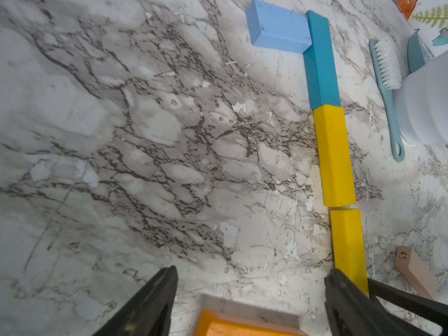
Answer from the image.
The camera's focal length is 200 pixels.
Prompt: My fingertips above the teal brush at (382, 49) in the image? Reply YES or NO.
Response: NO

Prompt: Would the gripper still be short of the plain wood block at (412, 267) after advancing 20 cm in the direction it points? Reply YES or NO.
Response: NO

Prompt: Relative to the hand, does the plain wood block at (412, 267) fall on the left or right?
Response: Right

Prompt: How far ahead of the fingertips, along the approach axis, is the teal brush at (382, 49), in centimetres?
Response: 23.9 cm

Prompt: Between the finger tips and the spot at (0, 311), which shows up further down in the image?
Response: The spot at (0, 311)

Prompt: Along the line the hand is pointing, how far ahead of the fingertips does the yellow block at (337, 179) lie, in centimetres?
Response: 9.2 cm

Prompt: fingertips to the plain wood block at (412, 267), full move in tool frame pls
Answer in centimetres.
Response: 19.1 cm to the right, 11.3 cm down, 8.9 cm forward

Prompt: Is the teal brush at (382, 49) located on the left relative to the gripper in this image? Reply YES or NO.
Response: NO

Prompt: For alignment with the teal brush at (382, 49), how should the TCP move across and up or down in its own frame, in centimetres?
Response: 18.1 cm to the right, 10.0 cm up

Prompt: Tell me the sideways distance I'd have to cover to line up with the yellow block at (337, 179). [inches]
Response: 3.2 in to the right

